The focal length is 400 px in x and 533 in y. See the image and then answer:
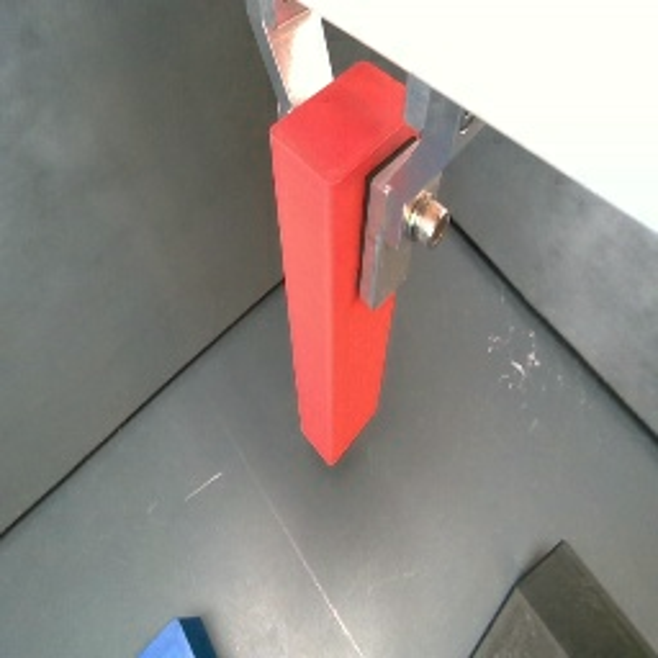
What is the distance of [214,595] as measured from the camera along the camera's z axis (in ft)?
0.888

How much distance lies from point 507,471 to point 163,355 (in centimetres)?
27.2

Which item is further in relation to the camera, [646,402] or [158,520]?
[646,402]

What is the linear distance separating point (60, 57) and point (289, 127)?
21.4cm

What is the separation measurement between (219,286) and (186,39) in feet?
0.441

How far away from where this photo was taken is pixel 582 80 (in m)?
0.062

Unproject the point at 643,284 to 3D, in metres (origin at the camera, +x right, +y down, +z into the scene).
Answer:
(0.249, -0.028, 0.307)

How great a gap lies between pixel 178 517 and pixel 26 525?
0.349 feet

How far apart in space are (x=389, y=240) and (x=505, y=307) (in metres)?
0.276

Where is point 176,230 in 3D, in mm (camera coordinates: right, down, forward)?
(-108, -57, 298)

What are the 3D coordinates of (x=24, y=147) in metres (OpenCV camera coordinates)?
(-0.182, -0.085, 0.245)

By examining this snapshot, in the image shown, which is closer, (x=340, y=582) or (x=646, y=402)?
(x=340, y=582)

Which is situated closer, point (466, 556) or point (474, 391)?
point (466, 556)

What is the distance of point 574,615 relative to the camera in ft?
0.827

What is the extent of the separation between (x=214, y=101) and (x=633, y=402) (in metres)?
0.368

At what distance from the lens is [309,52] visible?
0.435 feet

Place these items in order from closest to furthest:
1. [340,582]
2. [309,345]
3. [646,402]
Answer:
[309,345] < [340,582] < [646,402]

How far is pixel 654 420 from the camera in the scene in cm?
30.9

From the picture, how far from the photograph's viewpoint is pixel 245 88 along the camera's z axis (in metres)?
0.307

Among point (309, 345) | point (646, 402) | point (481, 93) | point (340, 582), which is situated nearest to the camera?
point (481, 93)

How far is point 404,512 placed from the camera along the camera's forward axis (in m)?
0.293

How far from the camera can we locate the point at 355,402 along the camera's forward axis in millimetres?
206

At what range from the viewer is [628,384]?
1.037ft
